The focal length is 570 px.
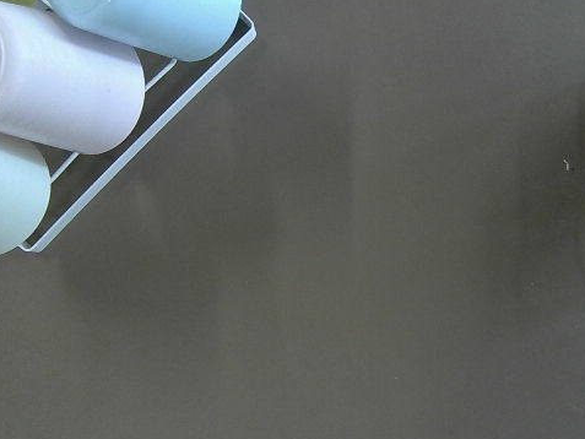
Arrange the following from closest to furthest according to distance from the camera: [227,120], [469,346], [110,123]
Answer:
1. [110,123]
2. [469,346]
3. [227,120]

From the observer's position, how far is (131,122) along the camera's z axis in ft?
1.081

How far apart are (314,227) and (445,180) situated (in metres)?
0.100

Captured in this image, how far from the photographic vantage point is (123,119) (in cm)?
32.4

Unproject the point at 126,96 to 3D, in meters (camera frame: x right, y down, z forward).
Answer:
(-0.090, -0.067, 0.320)

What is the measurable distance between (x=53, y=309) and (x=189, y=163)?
0.141 meters

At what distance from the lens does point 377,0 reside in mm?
423

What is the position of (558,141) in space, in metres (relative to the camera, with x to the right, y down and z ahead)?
(0.193, -0.057, 0.405)

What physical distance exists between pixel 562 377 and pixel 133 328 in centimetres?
30.5

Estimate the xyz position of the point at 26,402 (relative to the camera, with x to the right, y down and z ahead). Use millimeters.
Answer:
(-186, 129, 407)

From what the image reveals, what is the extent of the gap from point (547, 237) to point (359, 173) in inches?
5.59

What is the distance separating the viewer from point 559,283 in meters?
0.395

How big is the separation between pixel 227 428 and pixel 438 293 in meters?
0.176

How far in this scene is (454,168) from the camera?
40.7 cm

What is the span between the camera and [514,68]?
0.412m

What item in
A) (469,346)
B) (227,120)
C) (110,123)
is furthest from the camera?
(227,120)

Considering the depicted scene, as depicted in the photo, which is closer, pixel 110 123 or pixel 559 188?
pixel 110 123

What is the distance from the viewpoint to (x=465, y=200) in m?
0.405

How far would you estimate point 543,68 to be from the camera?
411mm

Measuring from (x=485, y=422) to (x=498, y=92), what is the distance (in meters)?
0.236

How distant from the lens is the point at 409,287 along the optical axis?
400 mm

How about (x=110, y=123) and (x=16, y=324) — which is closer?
(x=110, y=123)
